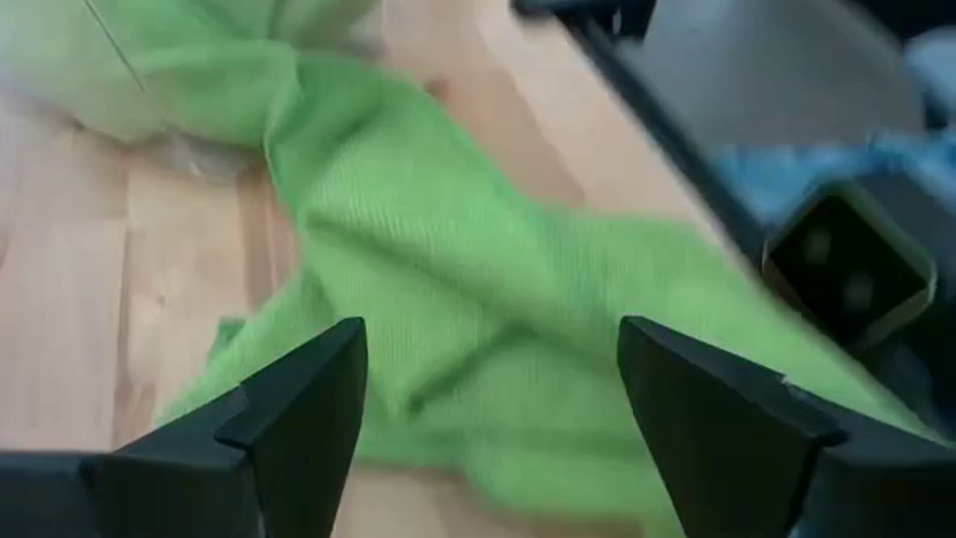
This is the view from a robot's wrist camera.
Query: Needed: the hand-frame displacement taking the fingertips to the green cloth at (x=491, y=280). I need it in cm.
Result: right by 0.2, then up by 0.4, then forward by 2.8
